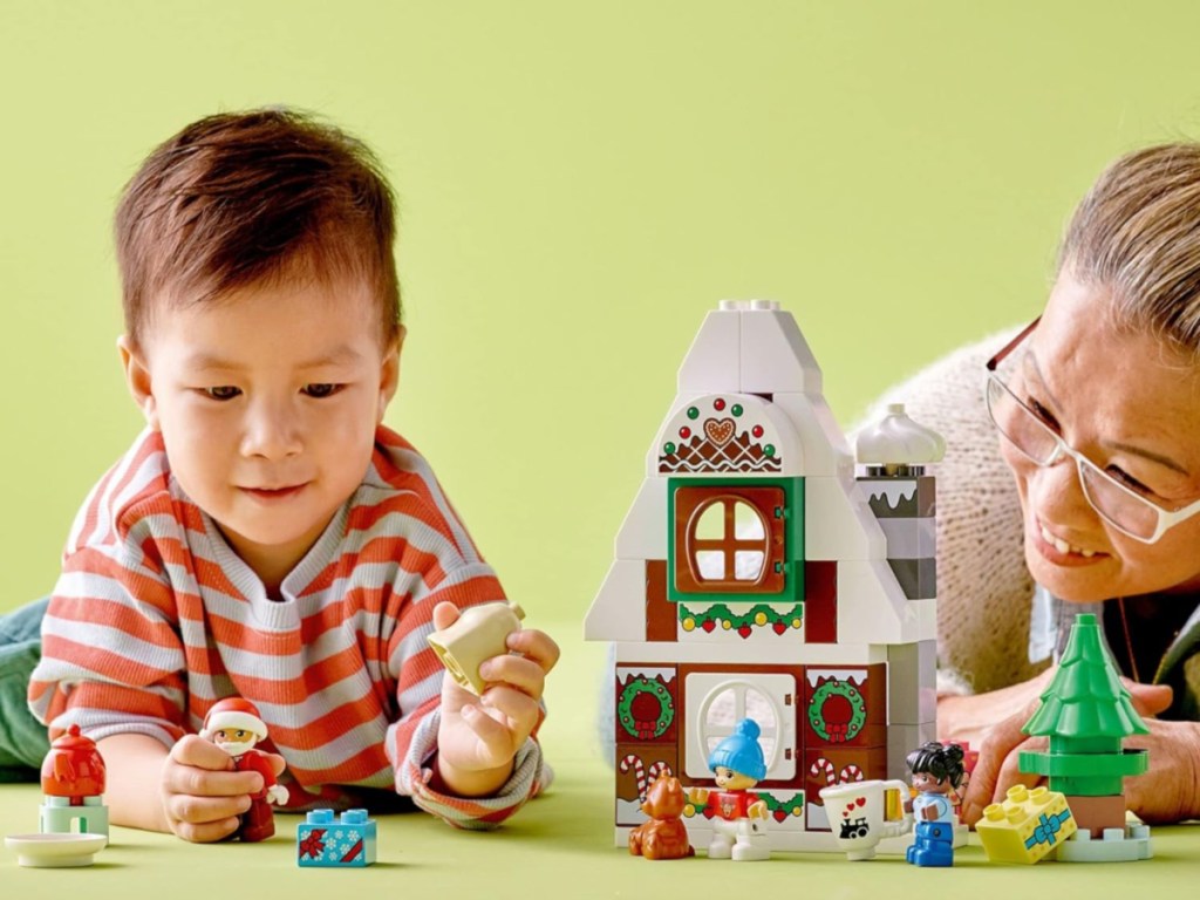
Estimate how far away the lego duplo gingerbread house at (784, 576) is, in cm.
179.4
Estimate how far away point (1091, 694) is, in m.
1.77
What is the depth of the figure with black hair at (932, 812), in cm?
175.8
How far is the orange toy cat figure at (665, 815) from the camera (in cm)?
177.2
